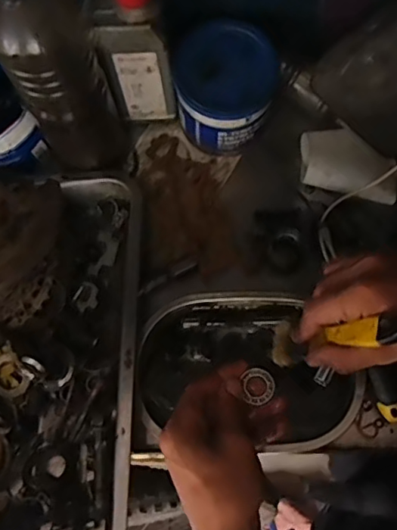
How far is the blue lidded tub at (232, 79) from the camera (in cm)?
57.2
